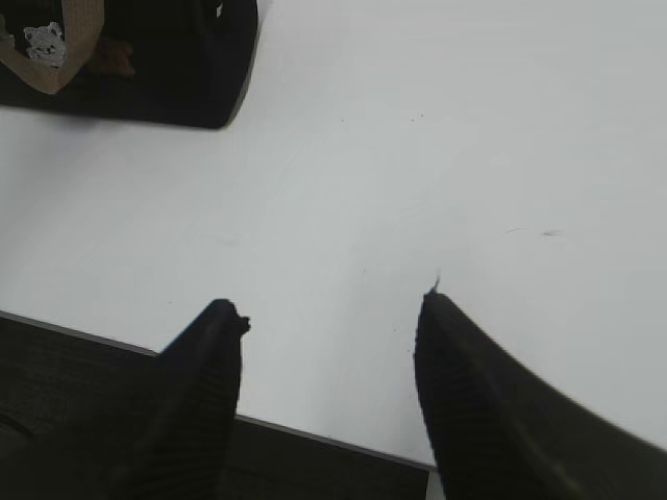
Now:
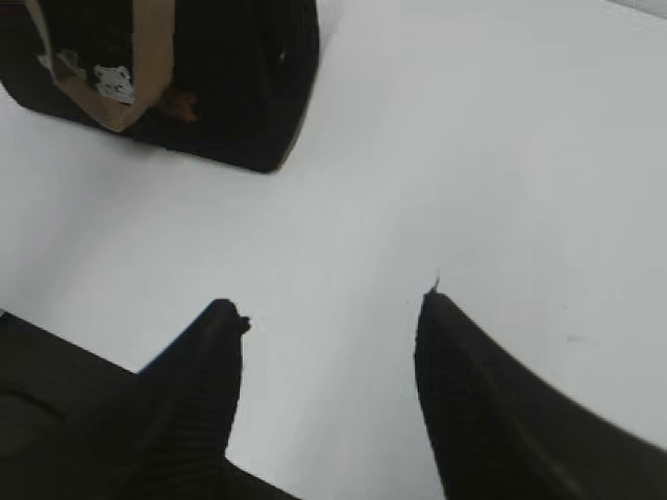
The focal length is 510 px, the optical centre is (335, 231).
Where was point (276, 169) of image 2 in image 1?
[225, 126]
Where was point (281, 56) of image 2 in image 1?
[219, 8]
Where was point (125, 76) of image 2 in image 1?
[57, 33]
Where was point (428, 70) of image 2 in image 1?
[368, 26]
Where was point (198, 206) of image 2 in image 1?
[146, 167]
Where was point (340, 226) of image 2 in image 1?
[298, 170]
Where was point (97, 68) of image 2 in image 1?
[27, 30]
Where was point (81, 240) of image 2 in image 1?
[20, 212]
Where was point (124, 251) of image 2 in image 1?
[68, 218]
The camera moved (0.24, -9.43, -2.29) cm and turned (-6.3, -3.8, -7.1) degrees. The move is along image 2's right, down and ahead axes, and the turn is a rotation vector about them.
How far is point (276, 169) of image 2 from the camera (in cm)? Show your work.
Match in image 1: (225, 126)
Lens distortion: small
Corrected for the turn = (225, 126) rotated by (6.3, 3.8, 7.1) degrees = (275, 57)
Parallax in y = 57 - 169 = -112 px
Pixels from centre = 57 - 231 = -174 px
Depth = (focal length · move down - pixels from centre · move ahead) / parallax = (510 · (-9.43) - (-174) · (-2.29)) / (-112) = (-4809.3 - 398.46) / (-112) = -5207.76 / (-112) = 46.5 cm
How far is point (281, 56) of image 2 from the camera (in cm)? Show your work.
Match in image 1: (219, 8)
Lens distortion: small
Corrected for the turn = (219, 8) rotated by (6.3, 3.8, 7.1) degrees = (282, -71)
Parallax in y = -71 - 56 = -127 px
Pixels from centre = -71 - 231 = -302 px
Depth = (focal length · move down - pixels from centre · move ahead) / parallax = (510 · (-9.43) - (-302) · (-2.29)) / (-127) = (-4809.3 - 691.58) / (-127) = -5500.88 / (-127) = 43.3 cm
